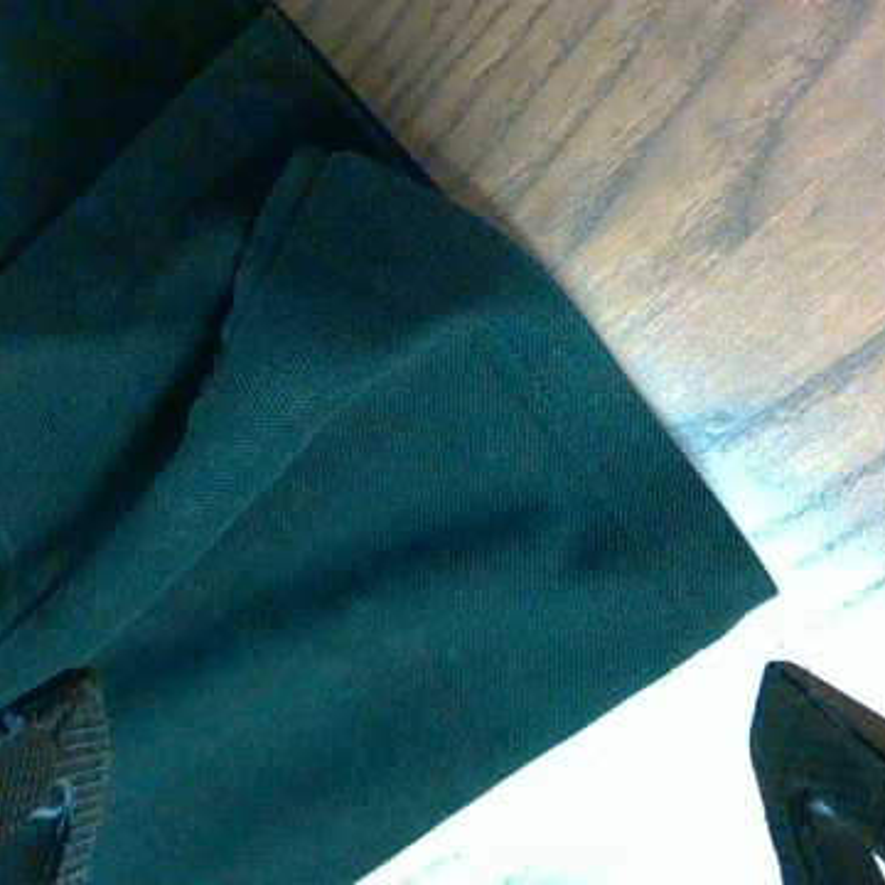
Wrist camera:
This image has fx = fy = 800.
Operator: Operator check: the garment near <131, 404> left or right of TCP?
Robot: left
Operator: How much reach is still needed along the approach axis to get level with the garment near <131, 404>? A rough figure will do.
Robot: approximately 0.07 m
